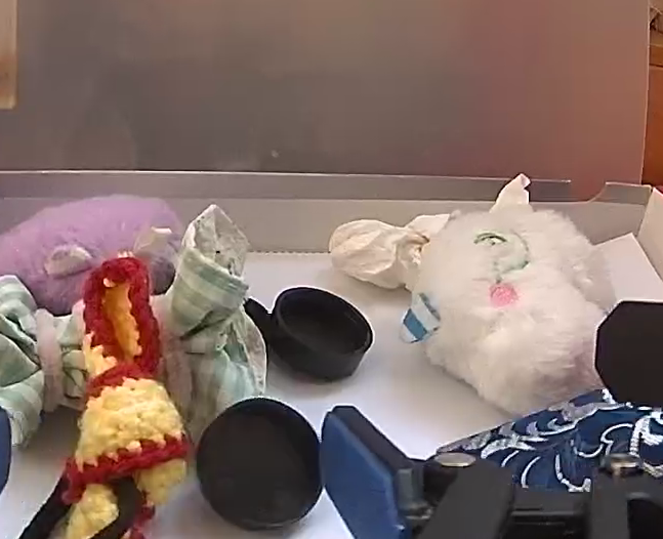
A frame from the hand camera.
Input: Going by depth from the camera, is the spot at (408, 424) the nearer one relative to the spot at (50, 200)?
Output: Yes.
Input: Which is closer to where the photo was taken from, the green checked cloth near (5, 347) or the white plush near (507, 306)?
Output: The green checked cloth.
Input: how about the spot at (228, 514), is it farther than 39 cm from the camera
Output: No.
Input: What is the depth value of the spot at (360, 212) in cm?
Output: 30.3 cm.
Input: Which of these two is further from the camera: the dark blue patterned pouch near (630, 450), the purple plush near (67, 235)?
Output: The purple plush.
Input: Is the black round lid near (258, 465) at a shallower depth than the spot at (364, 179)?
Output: Yes.
